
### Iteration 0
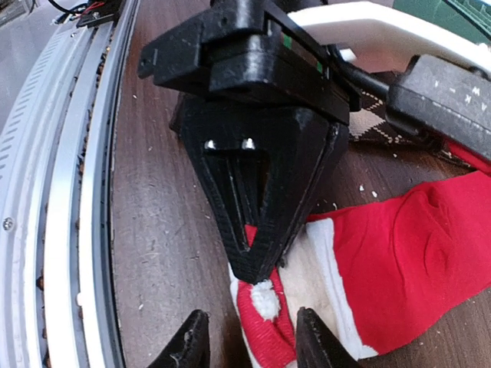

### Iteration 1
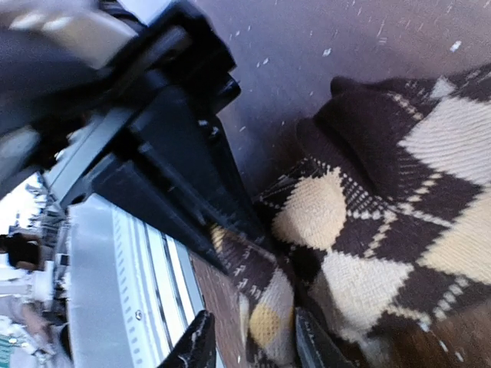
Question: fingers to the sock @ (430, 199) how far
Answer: 0.081 m

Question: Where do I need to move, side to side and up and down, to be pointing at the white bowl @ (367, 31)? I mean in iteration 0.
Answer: Right: 0.037 m, then up: 0.105 m

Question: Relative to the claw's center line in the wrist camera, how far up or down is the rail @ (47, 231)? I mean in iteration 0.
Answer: Up: 0.003 m

